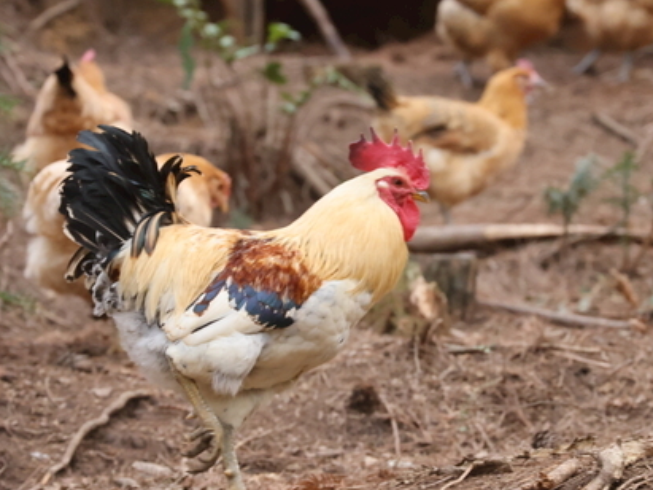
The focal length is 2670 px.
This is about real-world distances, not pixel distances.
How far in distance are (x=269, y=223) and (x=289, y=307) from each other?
26.5 feet

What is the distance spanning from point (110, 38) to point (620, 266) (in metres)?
8.68

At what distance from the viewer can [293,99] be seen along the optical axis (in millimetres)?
14870

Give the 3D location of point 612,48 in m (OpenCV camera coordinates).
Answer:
(2.43, -1.67, 22.70)

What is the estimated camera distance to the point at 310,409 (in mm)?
11263

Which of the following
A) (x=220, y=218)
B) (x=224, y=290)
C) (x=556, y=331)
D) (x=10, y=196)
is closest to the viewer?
(x=224, y=290)

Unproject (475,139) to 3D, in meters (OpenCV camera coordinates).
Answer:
(0.93, -0.66, 16.65)

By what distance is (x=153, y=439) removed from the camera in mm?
10711

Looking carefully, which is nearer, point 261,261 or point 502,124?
point 261,261

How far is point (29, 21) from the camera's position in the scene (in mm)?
22007

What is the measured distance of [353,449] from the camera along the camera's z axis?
10.6 m

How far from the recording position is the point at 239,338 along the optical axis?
27.1ft

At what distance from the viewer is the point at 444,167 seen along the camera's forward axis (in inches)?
647

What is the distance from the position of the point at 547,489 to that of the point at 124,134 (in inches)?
80.7

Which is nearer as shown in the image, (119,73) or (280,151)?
(280,151)

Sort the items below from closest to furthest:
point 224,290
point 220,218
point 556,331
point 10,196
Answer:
point 224,290 → point 10,196 → point 556,331 → point 220,218

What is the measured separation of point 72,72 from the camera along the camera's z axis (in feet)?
42.3

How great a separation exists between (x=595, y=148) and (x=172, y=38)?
15.4 feet

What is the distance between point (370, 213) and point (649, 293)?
5.68 metres

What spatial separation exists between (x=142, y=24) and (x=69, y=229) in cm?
1420

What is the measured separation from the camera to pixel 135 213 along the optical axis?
9.14m

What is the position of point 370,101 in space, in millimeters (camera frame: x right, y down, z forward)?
(312, -1008, 18725)
